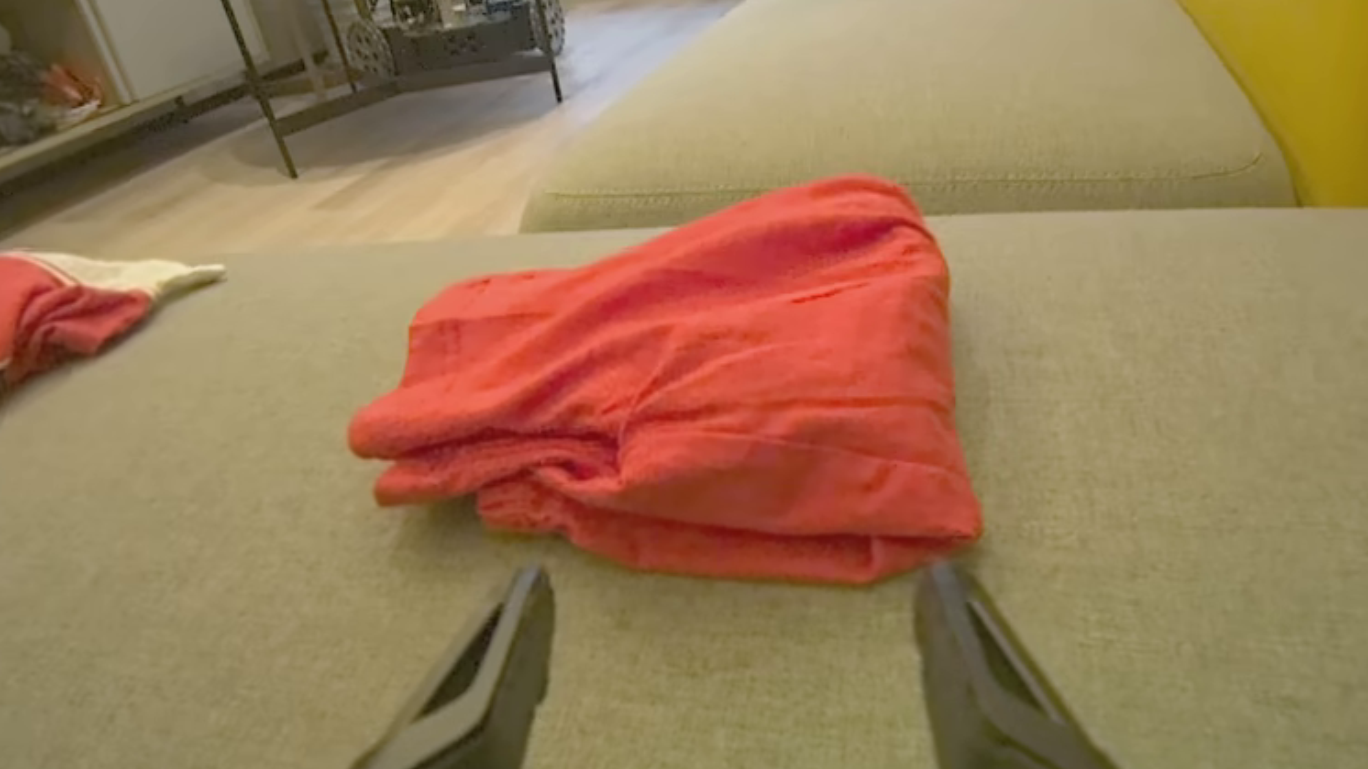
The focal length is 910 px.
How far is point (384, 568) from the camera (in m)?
0.260
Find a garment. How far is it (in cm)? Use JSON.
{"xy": [681, 401], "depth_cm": 22.1}
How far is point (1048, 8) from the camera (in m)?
0.879
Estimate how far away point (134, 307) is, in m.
0.442
